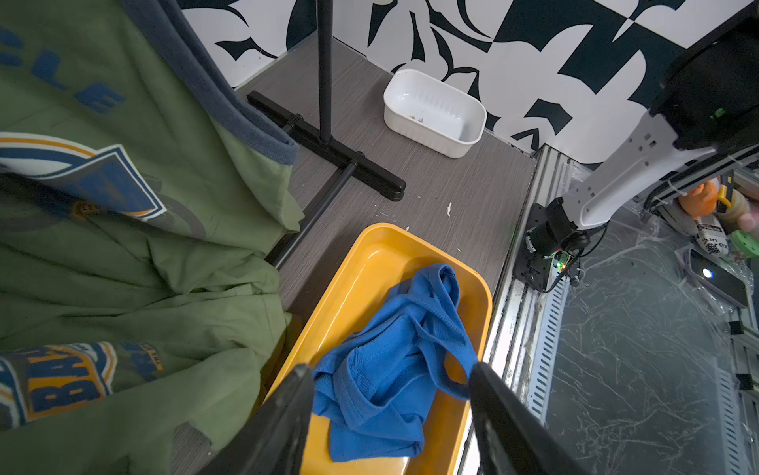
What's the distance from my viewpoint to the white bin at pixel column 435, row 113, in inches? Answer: 28 in
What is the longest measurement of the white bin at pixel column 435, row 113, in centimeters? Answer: 26 cm
